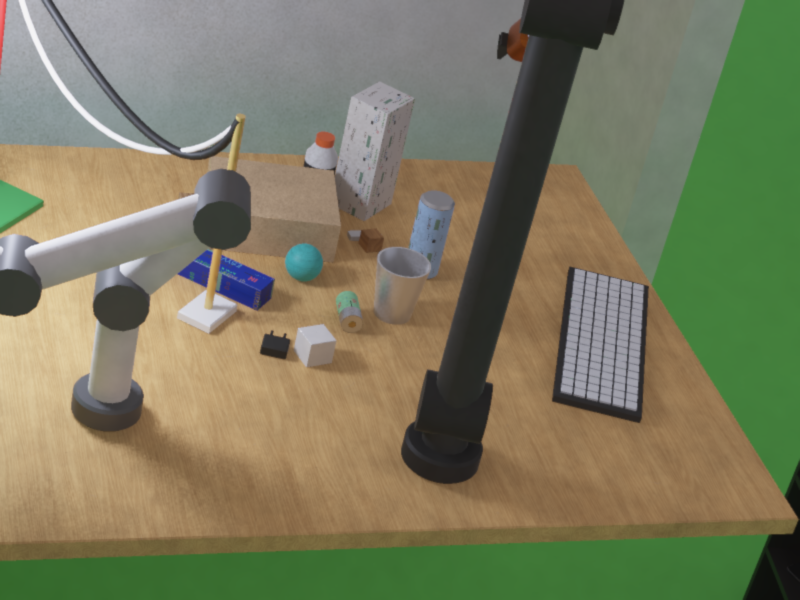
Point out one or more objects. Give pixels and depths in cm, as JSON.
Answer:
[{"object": "plug", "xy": [275, 345], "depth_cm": 262.6}, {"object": "box", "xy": [288, 208], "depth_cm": 283.5}]

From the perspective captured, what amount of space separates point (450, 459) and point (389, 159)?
66.0cm

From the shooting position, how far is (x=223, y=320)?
267.2 cm

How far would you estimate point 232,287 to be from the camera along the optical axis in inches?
106.93

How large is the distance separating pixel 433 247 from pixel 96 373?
644mm

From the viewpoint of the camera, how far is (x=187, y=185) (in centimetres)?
296.4

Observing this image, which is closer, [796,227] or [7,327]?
[7,327]

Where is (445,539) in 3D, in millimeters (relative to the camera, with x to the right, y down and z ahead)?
(59, 309, 2409)

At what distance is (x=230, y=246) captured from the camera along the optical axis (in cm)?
227.9

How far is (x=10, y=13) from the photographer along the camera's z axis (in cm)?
297.9

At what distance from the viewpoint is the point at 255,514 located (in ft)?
7.71

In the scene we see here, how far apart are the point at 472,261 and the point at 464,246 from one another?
68.3 centimetres

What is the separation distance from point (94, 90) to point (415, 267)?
69.4 centimetres

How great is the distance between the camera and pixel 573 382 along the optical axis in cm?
270.1

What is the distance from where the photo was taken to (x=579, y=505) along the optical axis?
8.177 feet

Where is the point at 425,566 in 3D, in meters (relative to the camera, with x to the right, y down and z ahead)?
(0.051, 0.537, 3.767)

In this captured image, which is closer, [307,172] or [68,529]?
[68,529]

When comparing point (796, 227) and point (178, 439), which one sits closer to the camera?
point (178, 439)
